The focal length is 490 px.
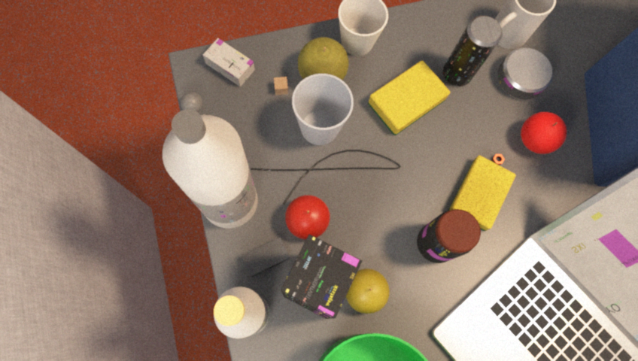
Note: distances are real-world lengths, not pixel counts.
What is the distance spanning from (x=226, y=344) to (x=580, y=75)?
1.274m

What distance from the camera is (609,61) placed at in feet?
2.575

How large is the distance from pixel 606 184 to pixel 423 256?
32.7cm

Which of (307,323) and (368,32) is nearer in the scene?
(307,323)

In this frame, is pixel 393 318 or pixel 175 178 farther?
pixel 393 318

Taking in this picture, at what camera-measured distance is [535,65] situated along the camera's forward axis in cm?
81.7

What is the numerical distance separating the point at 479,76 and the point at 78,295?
852mm

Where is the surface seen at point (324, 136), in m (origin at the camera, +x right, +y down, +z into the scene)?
(0.009, -0.067, 0.738)

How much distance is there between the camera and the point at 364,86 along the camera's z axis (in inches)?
32.67

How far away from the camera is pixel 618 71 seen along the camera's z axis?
76.1cm

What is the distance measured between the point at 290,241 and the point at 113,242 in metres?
0.659

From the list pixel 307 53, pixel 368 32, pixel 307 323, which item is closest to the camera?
pixel 307 323

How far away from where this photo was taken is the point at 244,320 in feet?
1.767

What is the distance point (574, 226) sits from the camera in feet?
2.310

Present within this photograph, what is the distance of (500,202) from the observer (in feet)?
2.483

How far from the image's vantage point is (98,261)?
1080 millimetres

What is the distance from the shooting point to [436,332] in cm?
71.1

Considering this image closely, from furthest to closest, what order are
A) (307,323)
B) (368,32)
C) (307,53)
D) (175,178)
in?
(368,32) > (307,53) > (307,323) > (175,178)

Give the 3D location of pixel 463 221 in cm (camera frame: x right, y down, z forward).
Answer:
(19.4, 5.5, 65.4)

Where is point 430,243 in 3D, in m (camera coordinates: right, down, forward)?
(0.157, 0.088, 0.683)

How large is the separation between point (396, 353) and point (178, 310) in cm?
107.9

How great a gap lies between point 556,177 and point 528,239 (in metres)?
0.124

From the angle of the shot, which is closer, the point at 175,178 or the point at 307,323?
the point at 175,178
